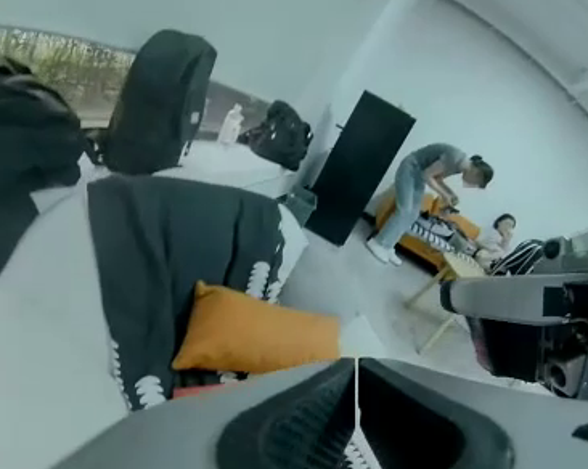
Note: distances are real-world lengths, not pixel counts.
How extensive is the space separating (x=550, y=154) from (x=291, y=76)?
302.0 centimetres

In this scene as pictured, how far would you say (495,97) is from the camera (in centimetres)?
186.2

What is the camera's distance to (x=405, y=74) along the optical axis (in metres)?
2.179

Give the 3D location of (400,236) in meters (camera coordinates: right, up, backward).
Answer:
(0.987, -0.020, -2.085)

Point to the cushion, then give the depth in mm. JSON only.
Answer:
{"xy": [261, 331], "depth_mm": 480}

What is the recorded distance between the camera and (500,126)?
193.3 centimetres

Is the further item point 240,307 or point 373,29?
point 373,29

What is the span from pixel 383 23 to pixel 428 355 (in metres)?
2.513

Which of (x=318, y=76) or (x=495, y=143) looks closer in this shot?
(x=318, y=76)

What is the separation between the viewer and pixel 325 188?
1.727m

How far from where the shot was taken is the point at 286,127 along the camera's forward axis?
4.743 feet

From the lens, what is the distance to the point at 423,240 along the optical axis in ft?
6.601

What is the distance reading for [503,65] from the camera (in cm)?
170.9

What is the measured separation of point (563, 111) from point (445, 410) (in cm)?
372.1

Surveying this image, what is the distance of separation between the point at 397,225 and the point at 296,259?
1.616 m

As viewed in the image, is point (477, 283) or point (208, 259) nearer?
point (477, 283)

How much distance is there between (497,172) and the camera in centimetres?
209.2

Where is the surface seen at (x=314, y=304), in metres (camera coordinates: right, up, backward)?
(0.053, -0.200, -0.674)
